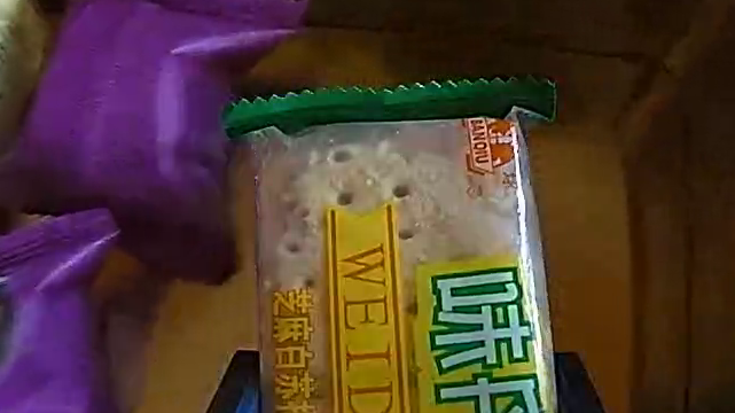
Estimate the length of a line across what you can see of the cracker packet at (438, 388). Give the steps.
Real size: about 4.4 cm
Edges: (263, 399), (553, 382)
Size in the image = sqrt((553 - 263)^2 + (399 - 382)^2) = 290 px
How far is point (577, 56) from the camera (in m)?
0.162
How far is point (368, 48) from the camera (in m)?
0.168
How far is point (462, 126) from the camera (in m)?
0.120
